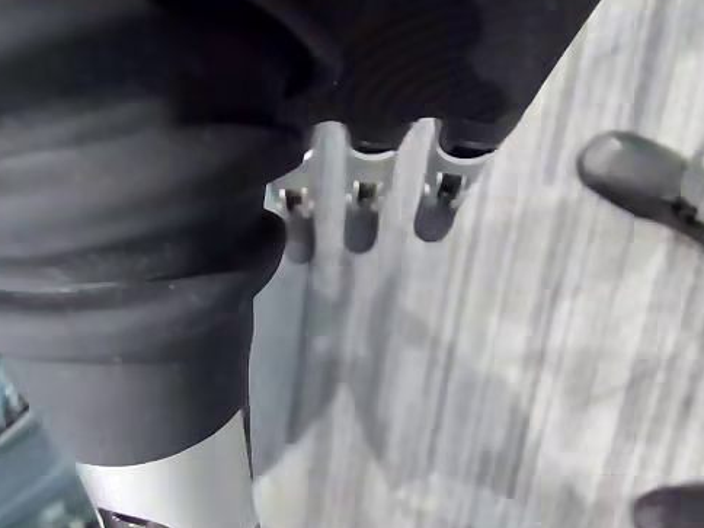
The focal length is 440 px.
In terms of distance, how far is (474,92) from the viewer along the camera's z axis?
0.317ft

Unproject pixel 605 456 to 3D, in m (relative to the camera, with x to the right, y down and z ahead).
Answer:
(0.299, 0.227, 0.514)

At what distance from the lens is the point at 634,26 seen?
18.82 inches

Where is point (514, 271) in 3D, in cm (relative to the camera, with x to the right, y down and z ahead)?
(19.4, 0.9, 53.0)

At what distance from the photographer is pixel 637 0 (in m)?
0.476

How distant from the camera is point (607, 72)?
0.489m

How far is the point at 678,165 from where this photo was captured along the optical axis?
1.511ft

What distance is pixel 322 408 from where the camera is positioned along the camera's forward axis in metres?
0.630

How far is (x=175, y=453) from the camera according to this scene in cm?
6.9

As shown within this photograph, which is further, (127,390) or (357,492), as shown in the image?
(357,492)

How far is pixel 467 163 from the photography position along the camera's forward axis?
14.4 centimetres

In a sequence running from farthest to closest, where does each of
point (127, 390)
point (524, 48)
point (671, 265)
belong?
1. point (671, 265)
2. point (524, 48)
3. point (127, 390)

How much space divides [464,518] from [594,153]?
1.564 ft

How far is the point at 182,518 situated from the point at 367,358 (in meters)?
0.535

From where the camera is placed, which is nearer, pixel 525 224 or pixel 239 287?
pixel 239 287

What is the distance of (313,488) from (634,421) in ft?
1.432

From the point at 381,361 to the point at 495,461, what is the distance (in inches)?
7.46

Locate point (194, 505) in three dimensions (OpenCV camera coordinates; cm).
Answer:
(-2.8, 4.2, 7.5)

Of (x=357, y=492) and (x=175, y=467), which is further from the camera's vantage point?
(x=357, y=492)

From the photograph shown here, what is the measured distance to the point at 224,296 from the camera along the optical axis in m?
0.060

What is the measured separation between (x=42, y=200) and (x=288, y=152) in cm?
3.2

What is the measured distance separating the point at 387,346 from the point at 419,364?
0.157 feet

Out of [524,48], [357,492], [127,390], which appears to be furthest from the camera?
[357,492]
